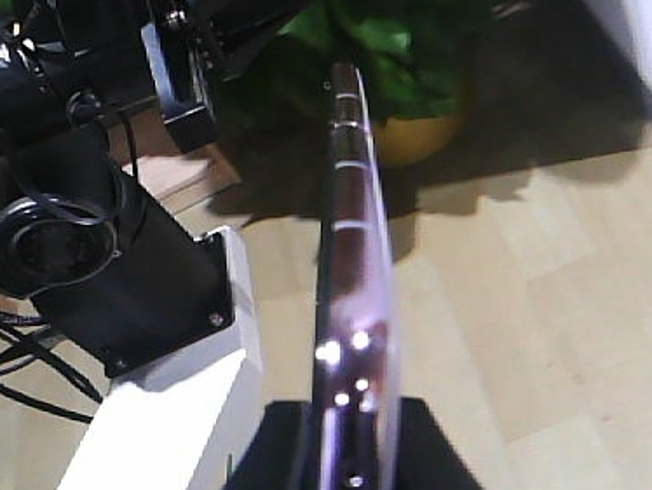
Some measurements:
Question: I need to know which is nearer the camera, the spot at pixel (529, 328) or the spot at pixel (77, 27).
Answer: Of the spot at pixel (529, 328) and the spot at pixel (77, 27), the lower depth value goes to the spot at pixel (77, 27).

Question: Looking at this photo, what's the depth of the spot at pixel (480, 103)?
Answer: The z-distance from the camera to the spot at pixel (480, 103) is 1.67 m.

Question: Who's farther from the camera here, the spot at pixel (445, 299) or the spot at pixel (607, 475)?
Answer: For the spot at pixel (445, 299) versus the spot at pixel (607, 475), the deeper object is the spot at pixel (445, 299).

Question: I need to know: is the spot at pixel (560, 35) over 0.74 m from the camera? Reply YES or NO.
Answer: YES.

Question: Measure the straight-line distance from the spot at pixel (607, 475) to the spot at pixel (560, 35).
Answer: The distance of the spot at pixel (607, 475) from the spot at pixel (560, 35) is about 0.91 m.

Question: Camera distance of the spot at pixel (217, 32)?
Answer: The spot at pixel (217, 32) is at a depth of 0.40 m.

